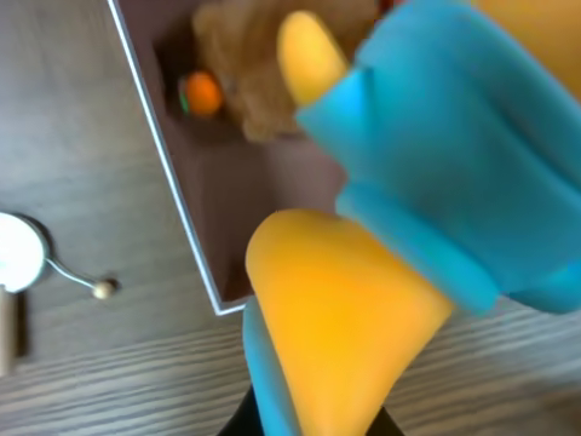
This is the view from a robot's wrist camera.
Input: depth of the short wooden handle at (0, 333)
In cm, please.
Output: Maybe 26 cm.
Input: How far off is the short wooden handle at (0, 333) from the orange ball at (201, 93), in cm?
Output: I'd say 20 cm.
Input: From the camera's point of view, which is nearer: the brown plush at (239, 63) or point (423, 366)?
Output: The brown plush at (239, 63) is nearer.
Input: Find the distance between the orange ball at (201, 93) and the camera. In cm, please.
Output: 21 cm, roughly.
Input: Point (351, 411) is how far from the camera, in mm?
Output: About 60 mm.
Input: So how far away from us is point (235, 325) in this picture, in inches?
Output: About 11 in from the camera.
